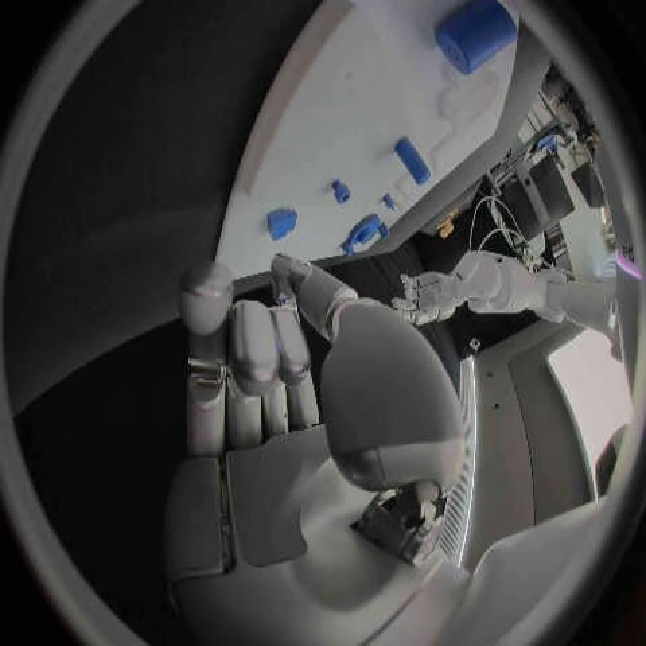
depth order pixel (237,253) vs pixel (438,287) - farther	pixel (438,287)
which farther pixel (201,205) or pixel (249,429)	pixel (201,205)
pixel (478,265) depth value	0.301 m
camera-to-pixel (221,452) distance	0.080 m
lens-to-pixel (234,128) distance	0.081 m
estimated 3D distance, pixel (221,452) to pixel (234,128)	0.152 m
